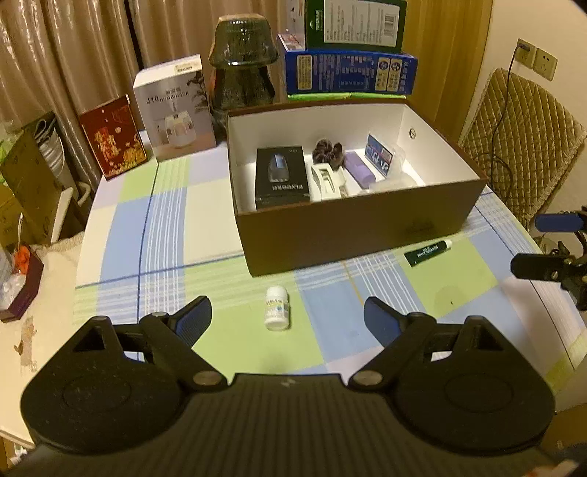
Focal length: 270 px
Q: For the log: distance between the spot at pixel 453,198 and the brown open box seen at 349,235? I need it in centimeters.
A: Going straight from the spot at pixel 453,198 to the brown open box seen at 349,235 covers 15.5 cm.
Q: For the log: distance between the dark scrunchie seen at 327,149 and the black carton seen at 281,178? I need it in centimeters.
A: Going straight from the dark scrunchie seen at 327,149 to the black carton seen at 281,178 covers 13.3 cm.
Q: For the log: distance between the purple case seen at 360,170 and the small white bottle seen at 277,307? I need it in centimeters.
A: Going straight from the purple case seen at 360,170 to the small white bottle seen at 277,307 covers 27.9 cm.
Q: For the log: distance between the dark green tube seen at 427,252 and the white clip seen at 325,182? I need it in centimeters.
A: Going straight from the dark green tube seen at 427,252 to the white clip seen at 325,182 covers 20.5 cm.
